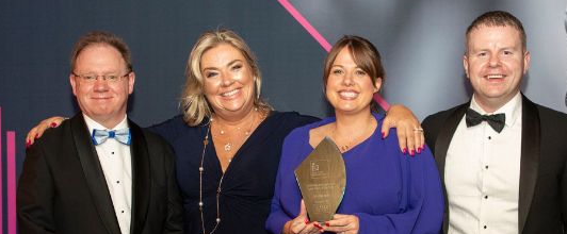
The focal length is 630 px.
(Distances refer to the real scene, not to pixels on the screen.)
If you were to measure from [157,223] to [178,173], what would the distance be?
0.25m

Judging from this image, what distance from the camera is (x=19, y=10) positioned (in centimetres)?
423

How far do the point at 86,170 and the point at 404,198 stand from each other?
1.35 m

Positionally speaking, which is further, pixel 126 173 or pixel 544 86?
pixel 544 86

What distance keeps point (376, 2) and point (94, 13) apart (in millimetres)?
1782

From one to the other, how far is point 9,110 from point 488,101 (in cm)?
313

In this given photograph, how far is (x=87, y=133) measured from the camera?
283cm

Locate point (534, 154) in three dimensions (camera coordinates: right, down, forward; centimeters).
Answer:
(101, 15, 244)

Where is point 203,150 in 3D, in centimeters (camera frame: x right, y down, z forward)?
(-37, 15, 293)

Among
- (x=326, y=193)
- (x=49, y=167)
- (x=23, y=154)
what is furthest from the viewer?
(x=23, y=154)

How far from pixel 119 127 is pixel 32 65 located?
1.61m

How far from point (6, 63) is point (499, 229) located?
3.30 metres

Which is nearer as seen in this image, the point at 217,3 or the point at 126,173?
the point at 126,173

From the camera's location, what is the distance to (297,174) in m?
2.39

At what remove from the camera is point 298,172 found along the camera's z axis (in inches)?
94.0

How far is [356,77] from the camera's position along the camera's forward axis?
2.49 metres

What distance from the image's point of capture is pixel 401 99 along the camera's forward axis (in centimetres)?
372

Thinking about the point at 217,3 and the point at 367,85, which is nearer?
the point at 367,85

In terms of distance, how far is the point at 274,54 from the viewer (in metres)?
3.85

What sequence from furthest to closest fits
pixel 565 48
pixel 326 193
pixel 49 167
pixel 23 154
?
pixel 23 154, pixel 565 48, pixel 49 167, pixel 326 193

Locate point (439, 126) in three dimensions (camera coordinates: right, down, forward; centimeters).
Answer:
(69, 4, 272)

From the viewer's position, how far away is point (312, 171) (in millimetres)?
2332

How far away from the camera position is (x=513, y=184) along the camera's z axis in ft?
8.09
